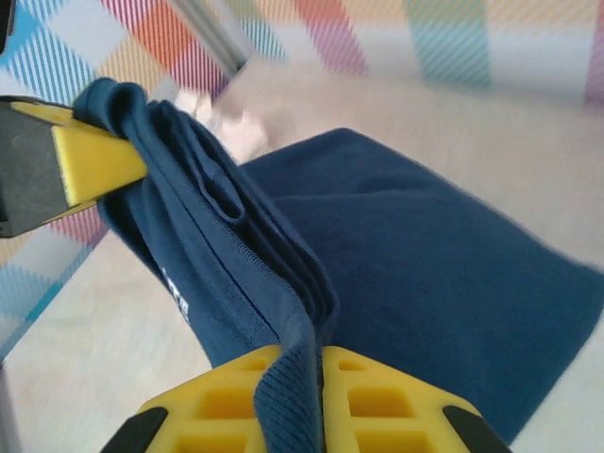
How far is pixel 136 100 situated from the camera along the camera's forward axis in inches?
6.04

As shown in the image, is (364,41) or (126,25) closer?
(364,41)

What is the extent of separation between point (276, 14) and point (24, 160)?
0.490 metres

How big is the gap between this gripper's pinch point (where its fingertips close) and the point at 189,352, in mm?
385

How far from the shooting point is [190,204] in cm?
13.6

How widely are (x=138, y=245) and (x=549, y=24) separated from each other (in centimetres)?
36.8

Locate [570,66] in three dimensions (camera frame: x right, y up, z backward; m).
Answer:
(0.246, 0.146, -0.332)

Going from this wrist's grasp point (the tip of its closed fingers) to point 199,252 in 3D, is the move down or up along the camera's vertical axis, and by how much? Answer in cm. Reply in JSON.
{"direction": "up", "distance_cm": 2.6}

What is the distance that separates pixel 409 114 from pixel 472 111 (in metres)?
0.072

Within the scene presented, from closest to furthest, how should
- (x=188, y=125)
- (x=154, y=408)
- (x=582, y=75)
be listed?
(x=154, y=408) < (x=188, y=125) < (x=582, y=75)

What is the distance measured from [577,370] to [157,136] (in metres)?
0.311

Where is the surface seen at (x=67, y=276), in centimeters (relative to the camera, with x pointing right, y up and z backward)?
(-43.7, -9.3, -69.8)

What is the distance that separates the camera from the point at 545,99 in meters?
0.371

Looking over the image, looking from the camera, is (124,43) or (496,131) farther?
(124,43)

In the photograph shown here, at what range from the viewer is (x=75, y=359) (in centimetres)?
53.2

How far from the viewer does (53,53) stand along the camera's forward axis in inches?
22.04

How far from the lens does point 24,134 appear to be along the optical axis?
15.3cm

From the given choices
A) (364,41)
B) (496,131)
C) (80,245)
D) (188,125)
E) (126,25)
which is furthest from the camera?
(80,245)

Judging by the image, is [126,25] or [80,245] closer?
[126,25]

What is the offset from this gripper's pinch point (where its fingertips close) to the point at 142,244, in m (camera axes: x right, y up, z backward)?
(-0.076, 0.027, -0.086)

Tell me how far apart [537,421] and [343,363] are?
0.261 meters

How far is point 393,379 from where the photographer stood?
2.83 inches

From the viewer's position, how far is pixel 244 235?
4.98 inches

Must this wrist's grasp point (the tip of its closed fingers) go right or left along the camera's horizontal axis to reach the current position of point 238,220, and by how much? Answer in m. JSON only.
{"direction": "left", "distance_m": 0.022}

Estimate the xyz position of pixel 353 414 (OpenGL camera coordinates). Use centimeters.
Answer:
(1.1, -3.5, -7.0)

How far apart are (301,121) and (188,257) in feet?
1.418

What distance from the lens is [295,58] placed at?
2.008ft
